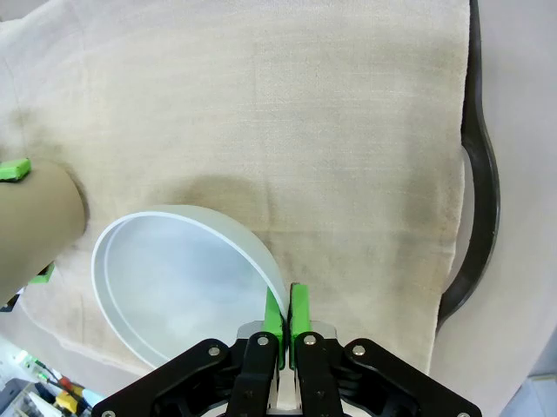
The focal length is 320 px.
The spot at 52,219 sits 17 centimetres from the camera.
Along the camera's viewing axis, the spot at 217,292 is 17 centimetres out.
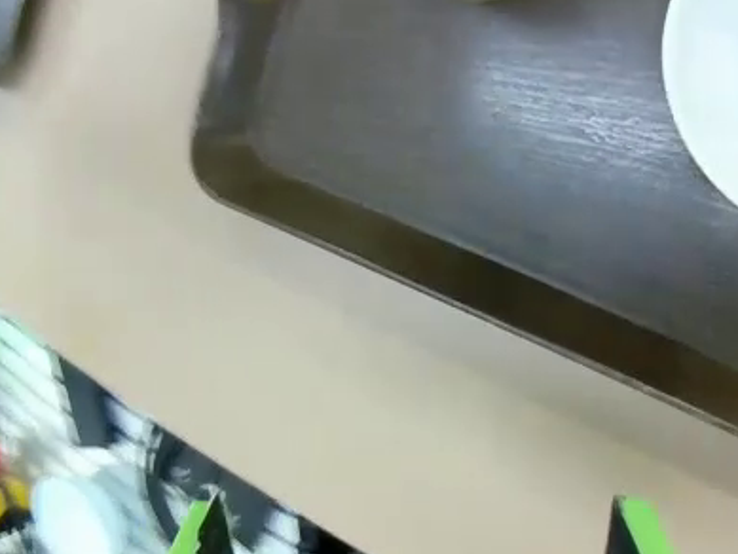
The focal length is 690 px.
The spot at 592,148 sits 27 centimetres from the camera.
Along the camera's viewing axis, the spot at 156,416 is 41 centimetres out.
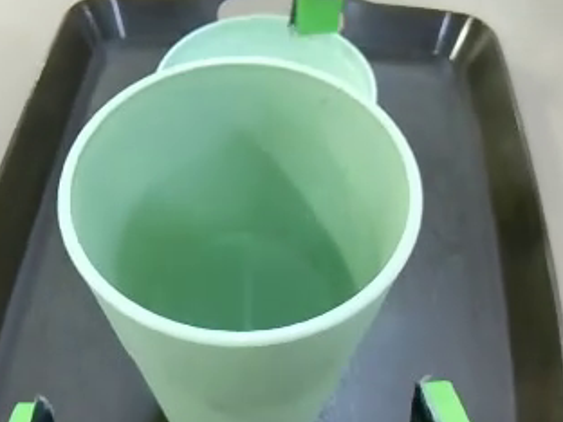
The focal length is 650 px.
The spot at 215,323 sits 27 centimetres from the camera.
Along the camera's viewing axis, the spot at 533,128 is 40 centimetres out.
